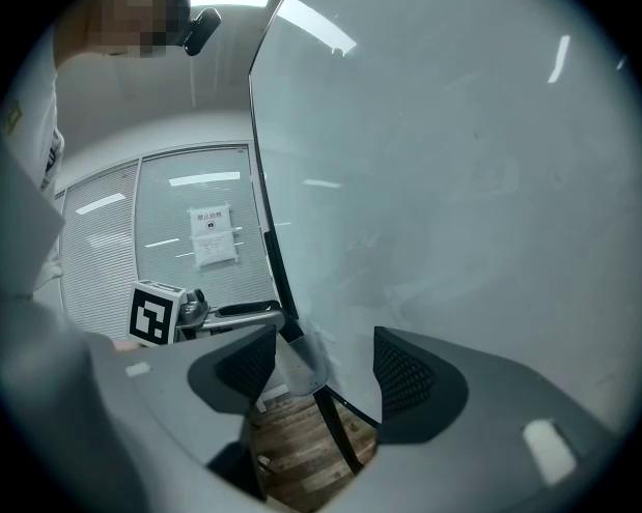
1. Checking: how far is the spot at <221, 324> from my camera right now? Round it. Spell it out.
Six inches
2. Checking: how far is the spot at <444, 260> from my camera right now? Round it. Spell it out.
Three inches
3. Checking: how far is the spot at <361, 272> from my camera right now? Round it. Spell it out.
Five inches
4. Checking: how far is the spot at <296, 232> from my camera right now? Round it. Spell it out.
Eight inches
